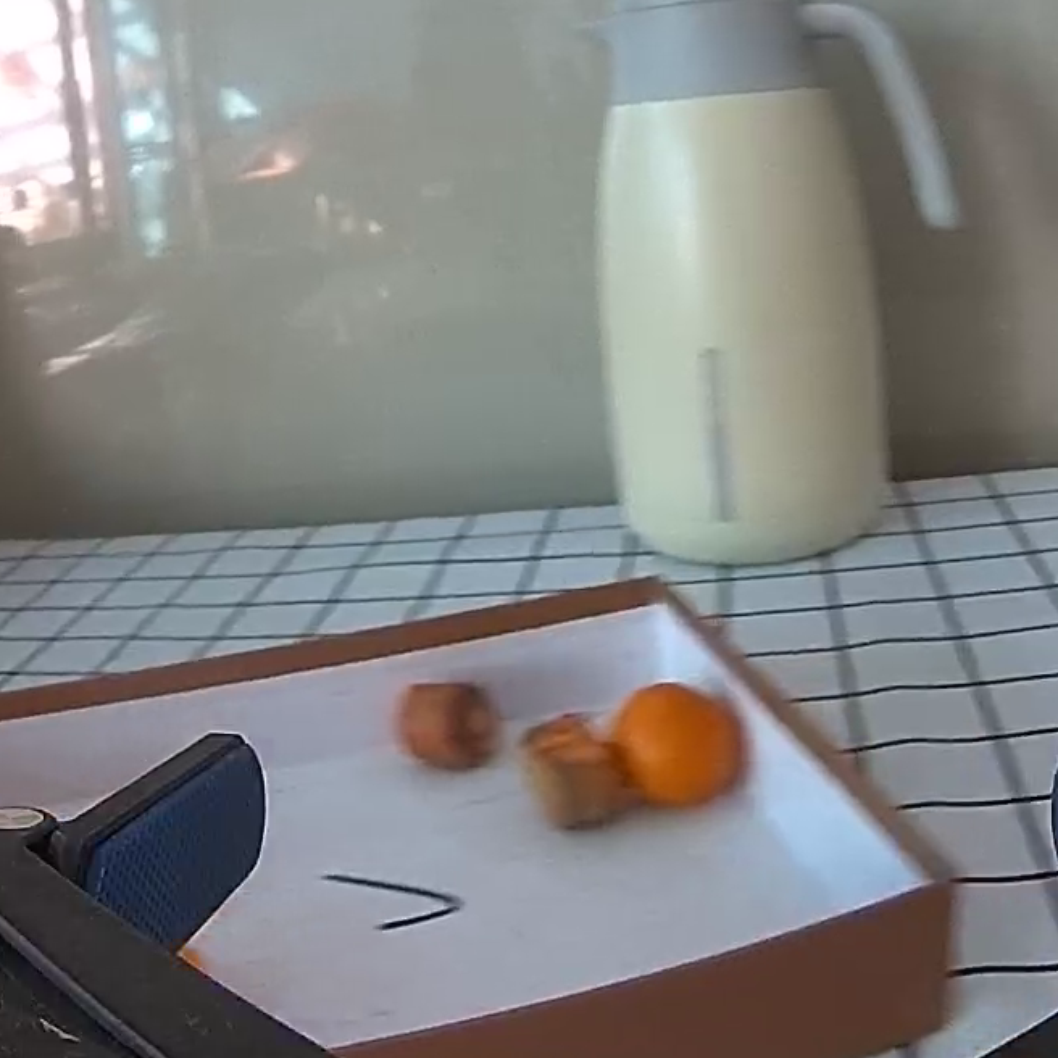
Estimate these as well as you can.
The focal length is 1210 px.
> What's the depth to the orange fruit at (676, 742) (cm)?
approximately 35.4 cm
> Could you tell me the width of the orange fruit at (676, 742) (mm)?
approximately 38 mm
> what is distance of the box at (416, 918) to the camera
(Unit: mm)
approximately 318 mm
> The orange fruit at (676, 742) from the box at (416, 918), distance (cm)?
approximately 9.3 cm
